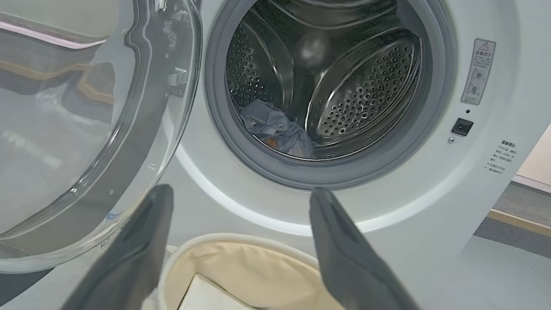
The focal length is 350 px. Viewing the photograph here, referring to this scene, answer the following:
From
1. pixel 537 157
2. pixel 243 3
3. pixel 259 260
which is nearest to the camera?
pixel 243 3

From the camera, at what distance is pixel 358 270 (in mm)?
74

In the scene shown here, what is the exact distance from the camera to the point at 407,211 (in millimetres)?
544

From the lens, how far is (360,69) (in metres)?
0.811

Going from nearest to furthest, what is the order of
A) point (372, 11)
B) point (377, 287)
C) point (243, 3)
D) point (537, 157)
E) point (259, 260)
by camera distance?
1. point (377, 287)
2. point (243, 3)
3. point (259, 260)
4. point (372, 11)
5. point (537, 157)

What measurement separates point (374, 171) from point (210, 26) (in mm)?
316

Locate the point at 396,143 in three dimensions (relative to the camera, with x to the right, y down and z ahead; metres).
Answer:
(0.174, -0.016, 0.511)

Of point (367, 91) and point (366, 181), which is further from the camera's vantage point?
point (367, 91)

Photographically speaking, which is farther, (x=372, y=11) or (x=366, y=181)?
(x=372, y=11)

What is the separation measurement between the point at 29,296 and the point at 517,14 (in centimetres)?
85.9

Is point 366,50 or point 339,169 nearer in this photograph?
point 339,169

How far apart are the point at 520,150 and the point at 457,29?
0.186 meters

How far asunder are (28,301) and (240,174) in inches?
17.79

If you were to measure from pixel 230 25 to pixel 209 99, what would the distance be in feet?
0.356

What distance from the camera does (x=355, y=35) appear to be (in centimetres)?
77.2

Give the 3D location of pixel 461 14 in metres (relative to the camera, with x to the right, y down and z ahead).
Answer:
(0.225, -0.170, 0.427)

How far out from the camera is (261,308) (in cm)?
61.8

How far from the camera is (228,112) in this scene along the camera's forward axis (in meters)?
0.515

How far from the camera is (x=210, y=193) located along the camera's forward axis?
56.4 cm

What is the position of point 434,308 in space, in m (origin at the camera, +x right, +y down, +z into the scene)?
(0.387, 0.375, 0.853)

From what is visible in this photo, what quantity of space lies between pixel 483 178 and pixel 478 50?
17.7 cm

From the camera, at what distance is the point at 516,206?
1216 mm

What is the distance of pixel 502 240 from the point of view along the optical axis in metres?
1.250
